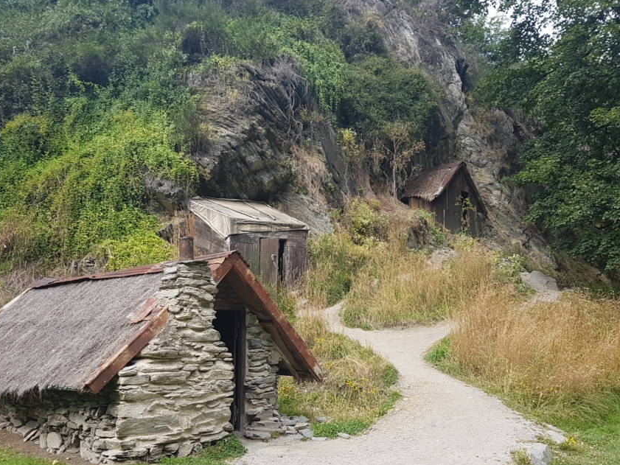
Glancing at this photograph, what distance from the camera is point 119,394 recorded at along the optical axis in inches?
258

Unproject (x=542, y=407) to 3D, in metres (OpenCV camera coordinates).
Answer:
(3.95, 2.97, 8.83)

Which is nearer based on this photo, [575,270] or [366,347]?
[366,347]

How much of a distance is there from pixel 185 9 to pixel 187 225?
11.1m

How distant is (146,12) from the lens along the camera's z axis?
75.2 feet

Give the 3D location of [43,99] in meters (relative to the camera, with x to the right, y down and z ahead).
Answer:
(-8.95, -4.45, 18.34)

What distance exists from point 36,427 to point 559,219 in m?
15.3

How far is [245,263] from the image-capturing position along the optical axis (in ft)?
25.7

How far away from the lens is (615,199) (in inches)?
575

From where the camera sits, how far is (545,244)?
26.7 meters

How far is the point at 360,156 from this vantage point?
22.6 metres

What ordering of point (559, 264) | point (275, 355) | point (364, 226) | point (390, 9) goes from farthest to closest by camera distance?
point (390, 9) > point (559, 264) > point (364, 226) > point (275, 355)

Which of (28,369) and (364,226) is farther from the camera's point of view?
(364,226)

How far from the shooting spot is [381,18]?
27.6 metres

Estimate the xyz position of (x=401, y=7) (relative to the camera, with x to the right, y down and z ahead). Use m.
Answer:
(4.99, -12.26, 29.26)

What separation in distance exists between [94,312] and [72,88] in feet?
45.3

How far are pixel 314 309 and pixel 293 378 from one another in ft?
8.80

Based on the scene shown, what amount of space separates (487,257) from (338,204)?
6.86 meters

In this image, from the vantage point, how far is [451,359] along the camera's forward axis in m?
11.2

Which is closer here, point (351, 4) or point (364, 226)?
point (364, 226)

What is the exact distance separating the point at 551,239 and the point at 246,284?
23421 millimetres

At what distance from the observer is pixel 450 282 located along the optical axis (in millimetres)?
14735

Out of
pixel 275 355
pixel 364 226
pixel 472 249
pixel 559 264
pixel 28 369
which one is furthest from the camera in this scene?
pixel 559 264
